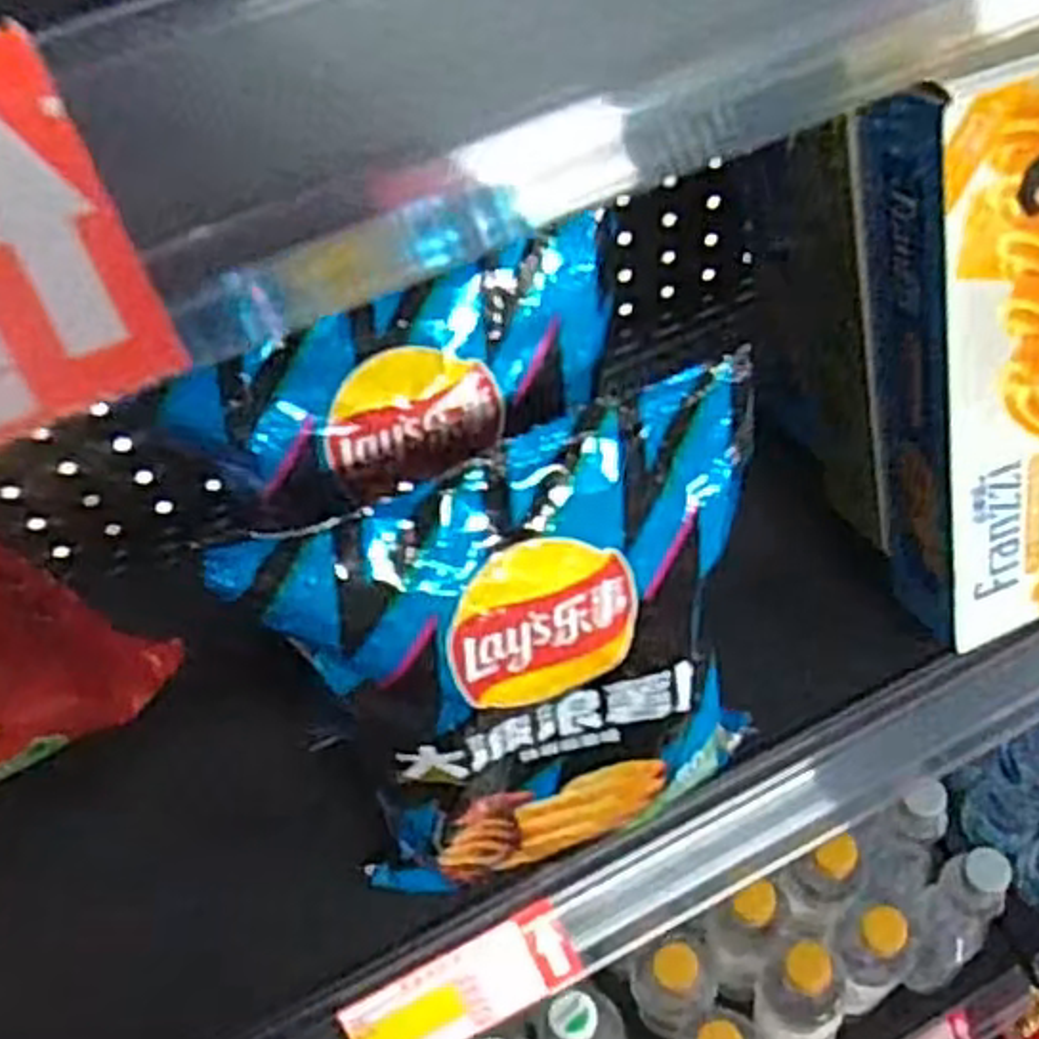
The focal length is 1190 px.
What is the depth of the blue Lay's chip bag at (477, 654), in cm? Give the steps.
Opposite edges: (205, 583), (750, 372)
Actual size ≈ 19.9 cm
Size in pixels = √((750 - 205)² + (583 - 372)²) = 584 px
Distance from the camera = focal length · actual size / size in pixels = 1190 · 19.9 / 584 = 40.5 cm
